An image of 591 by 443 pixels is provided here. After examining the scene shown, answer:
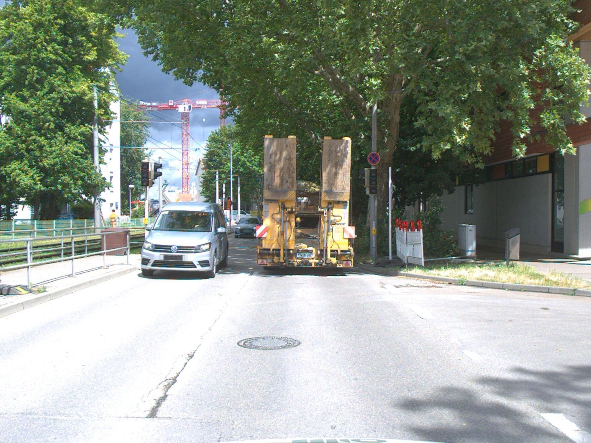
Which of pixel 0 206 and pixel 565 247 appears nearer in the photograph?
pixel 565 247

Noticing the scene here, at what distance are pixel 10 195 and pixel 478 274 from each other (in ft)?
103

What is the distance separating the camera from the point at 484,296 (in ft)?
37.7

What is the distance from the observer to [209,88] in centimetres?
3453

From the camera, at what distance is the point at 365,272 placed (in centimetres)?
1639

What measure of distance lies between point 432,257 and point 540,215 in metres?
6.04

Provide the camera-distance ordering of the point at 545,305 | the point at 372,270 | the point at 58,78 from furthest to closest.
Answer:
1. the point at 58,78
2. the point at 372,270
3. the point at 545,305

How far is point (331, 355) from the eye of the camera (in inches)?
266

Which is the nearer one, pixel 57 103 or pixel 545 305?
pixel 545 305

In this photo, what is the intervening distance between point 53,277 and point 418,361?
911cm

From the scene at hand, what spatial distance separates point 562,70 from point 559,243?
9100 mm

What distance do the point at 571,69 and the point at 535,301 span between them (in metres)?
6.74

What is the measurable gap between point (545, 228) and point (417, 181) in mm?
6716

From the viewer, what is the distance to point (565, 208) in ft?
69.8

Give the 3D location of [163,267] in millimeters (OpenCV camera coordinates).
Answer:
(-3304, 1097, 14963)

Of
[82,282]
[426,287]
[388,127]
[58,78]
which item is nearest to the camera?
[82,282]

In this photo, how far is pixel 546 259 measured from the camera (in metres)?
18.9

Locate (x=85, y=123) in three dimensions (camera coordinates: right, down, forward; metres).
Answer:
(-14.44, -6.42, 41.24)

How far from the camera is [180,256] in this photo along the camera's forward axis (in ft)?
47.6

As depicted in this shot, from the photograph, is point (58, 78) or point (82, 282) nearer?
point (82, 282)

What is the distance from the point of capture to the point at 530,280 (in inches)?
507

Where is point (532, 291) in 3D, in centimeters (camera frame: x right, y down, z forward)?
(484, 137, 1208)

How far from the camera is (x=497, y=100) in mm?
18202
